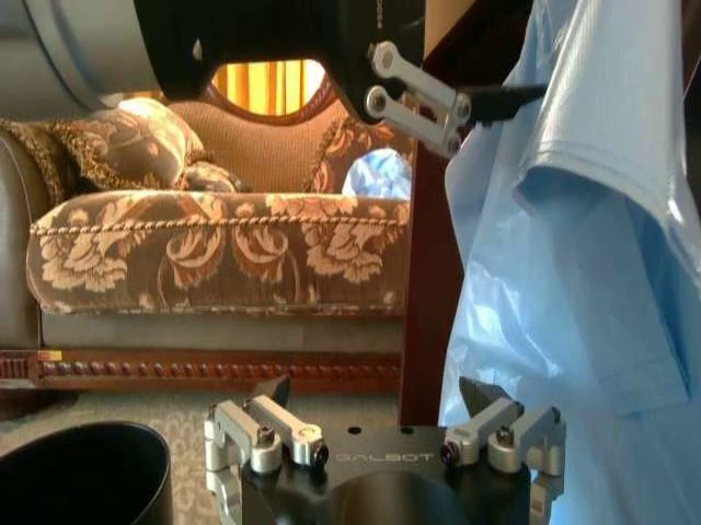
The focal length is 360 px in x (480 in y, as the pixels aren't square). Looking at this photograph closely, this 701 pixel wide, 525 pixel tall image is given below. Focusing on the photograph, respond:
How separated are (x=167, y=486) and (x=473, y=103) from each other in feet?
1.449

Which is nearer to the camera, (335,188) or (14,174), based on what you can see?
(14,174)

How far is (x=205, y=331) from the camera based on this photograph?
939 millimetres

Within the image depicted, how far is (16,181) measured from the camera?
845mm

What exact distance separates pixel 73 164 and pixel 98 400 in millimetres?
509

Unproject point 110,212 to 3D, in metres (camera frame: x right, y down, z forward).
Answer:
(-0.581, -0.102, 0.841)

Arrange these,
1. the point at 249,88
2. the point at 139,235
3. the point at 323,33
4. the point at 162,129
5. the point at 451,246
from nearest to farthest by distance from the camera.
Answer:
1. the point at 323,33
2. the point at 451,246
3. the point at 139,235
4. the point at 162,129
5. the point at 249,88

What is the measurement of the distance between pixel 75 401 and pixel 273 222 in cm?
74.1

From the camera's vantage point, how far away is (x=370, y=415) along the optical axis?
103.6 cm

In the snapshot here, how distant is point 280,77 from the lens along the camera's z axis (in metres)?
2.243

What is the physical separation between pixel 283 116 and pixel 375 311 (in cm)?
115.9

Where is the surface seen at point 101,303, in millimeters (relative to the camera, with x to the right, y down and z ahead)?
(-595, 60, 832)

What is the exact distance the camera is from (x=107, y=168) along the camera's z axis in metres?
0.934

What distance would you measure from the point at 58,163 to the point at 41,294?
27.3 cm

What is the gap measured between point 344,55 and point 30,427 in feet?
3.989

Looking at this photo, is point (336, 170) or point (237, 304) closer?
point (237, 304)

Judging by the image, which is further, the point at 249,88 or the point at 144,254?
the point at 249,88

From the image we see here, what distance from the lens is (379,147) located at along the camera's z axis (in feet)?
4.775

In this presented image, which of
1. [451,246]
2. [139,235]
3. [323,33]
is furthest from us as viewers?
[139,235]

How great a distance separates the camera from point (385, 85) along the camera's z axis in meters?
0.161

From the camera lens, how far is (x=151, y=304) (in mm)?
841

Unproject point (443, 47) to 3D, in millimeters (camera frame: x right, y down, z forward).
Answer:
(116, -219, 464)

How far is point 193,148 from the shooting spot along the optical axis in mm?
1475
